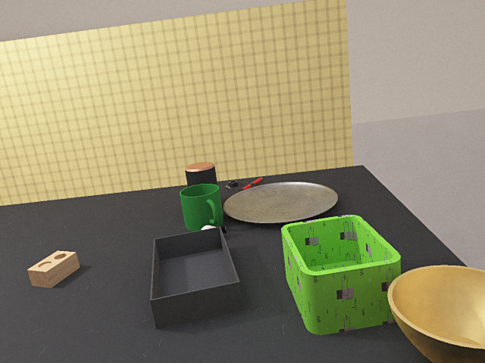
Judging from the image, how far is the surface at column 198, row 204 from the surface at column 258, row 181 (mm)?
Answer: Approx. 329 mm.
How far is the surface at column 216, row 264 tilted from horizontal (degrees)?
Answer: Approx. 0°.
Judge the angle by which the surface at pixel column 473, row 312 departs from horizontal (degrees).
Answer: Approx. 55°.
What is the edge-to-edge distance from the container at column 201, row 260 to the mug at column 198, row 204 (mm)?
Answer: Approx. 71 mm.
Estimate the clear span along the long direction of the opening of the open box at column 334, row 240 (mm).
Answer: Approx. 146 mm.
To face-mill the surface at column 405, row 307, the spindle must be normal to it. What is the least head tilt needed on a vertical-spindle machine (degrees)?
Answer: Approx. 61°.
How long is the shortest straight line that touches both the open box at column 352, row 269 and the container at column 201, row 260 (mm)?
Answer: Approx. 77 mm.
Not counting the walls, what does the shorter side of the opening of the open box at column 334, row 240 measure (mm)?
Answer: Approx. 111 mm.
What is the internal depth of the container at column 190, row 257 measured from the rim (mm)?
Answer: Approx. 45 mm.
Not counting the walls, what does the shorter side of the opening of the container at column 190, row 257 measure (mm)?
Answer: Approx. 121 mm.
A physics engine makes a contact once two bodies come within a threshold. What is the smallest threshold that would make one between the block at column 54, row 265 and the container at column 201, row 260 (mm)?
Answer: Approx. 158 mm.
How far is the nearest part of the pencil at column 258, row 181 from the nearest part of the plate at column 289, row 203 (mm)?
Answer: Approx. 31 mm.
